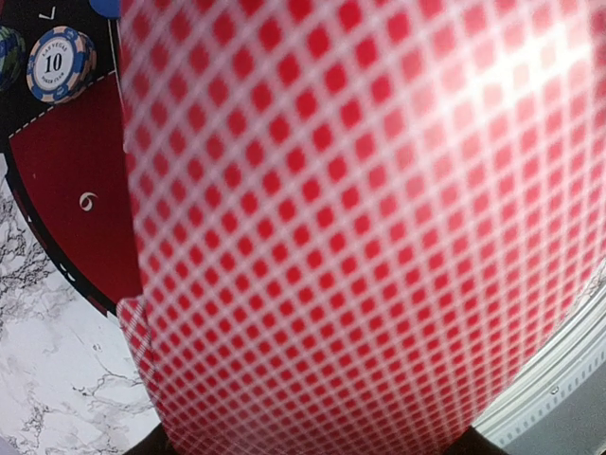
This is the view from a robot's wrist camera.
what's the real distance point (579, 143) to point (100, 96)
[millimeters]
approx 188 mm
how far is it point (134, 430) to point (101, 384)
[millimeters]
They're about 55 mm apart.
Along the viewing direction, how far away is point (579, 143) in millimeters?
Depth: 33 mm.
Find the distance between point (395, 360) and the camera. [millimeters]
That's 47 mm.
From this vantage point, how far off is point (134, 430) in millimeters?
Maybe 208 mm.
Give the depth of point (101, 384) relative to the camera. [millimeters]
Estimated at 191 mm.
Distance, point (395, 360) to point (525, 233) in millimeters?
Looks like 28 mm.
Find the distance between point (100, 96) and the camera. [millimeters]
Close to 133 mm.
